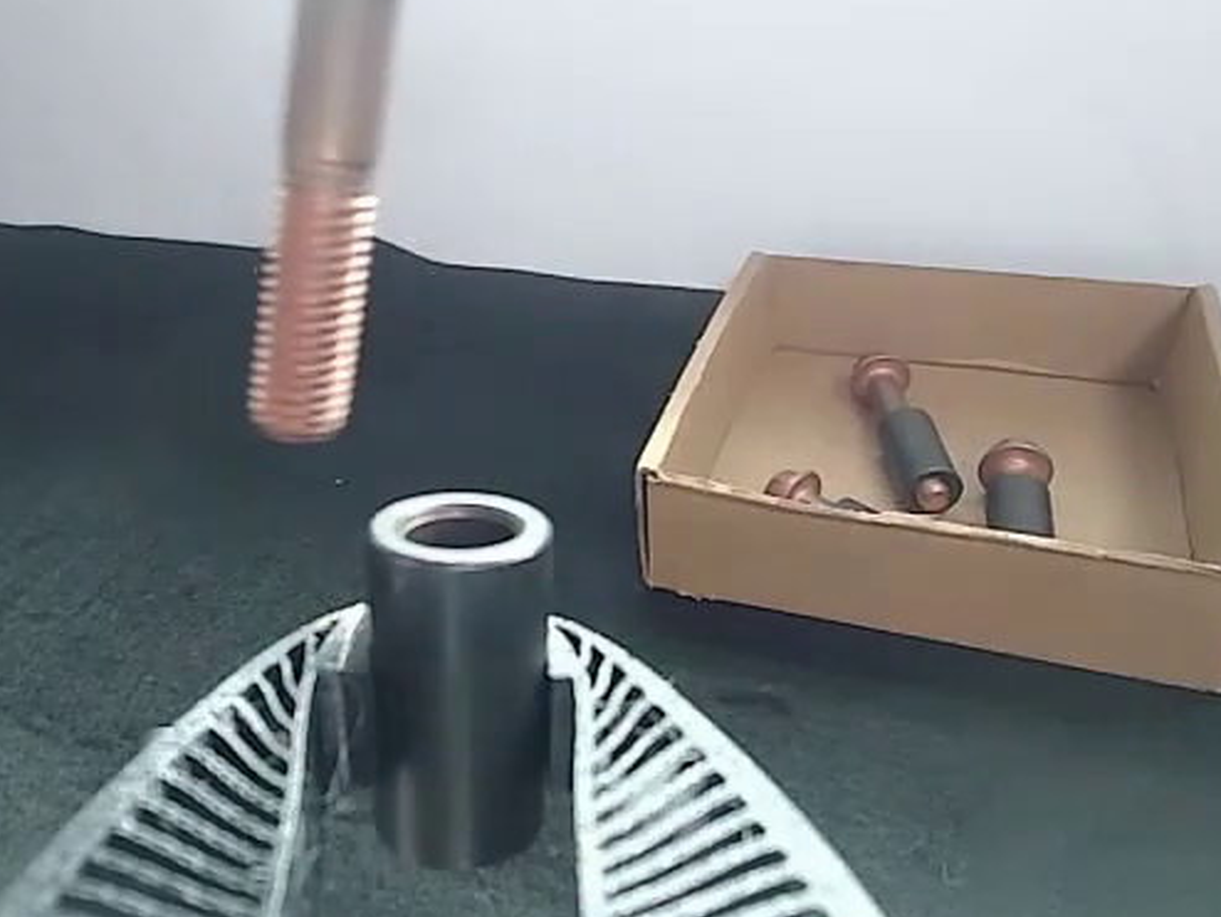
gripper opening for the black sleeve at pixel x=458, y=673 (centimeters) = 1.9
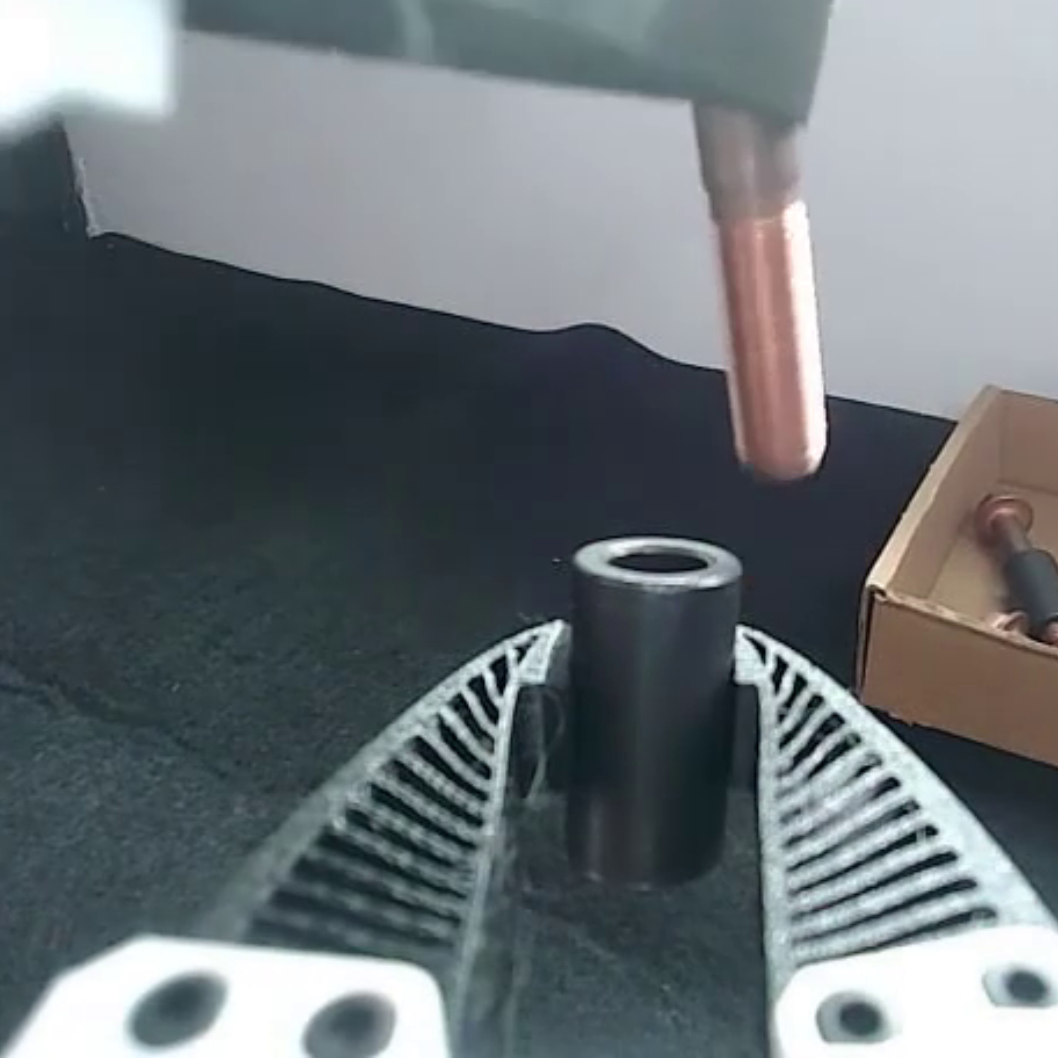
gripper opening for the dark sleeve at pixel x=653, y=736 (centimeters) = 1.9
